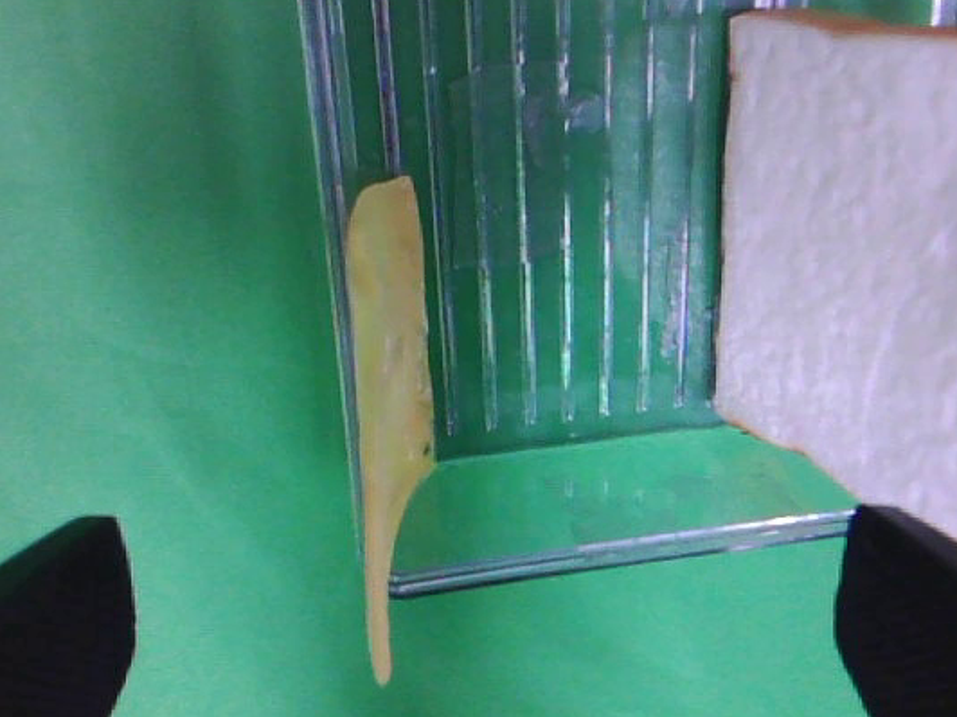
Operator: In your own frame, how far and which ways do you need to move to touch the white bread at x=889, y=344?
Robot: Looks like 3.3 inches to the right, 0.3 inches up and 2.7 inches forward.
